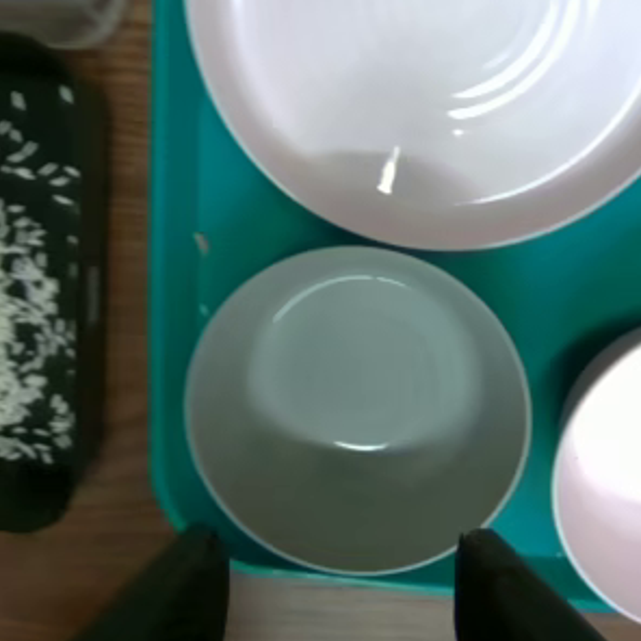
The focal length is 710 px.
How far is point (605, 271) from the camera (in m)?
0.273
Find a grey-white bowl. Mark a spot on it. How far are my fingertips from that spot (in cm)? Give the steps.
Where the fingertips would meet: at (337, 560), depth ≈ 9.5 cm
Grey-white bowl: at (358, 403), depth ≈ 28.7 cm
Forward = object depth − fingertip depth = 28.7 − 9.5 = 19.2 cm
Right of the fingertips ≈ 0.7 cm
Down from the fingertips ≈ 0.4 cm
Straight-line distance = √(forward² + right² + down²) = √(19.2² + 0.7² + 0.4²) = 19.2 cm
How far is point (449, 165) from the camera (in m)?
0.266
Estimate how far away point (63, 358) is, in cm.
30.0
